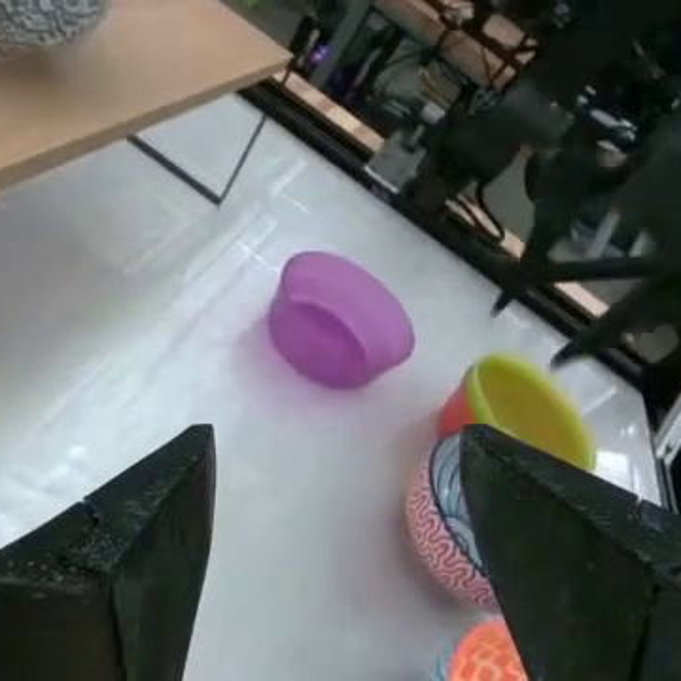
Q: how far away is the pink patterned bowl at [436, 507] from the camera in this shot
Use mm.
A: About 385 millimeters
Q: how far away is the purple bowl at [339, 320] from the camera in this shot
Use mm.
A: About 484 millimeters
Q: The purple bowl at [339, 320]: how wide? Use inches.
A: About 4.4 inches
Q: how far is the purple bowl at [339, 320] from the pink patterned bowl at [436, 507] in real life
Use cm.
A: About 16.5 centimeters
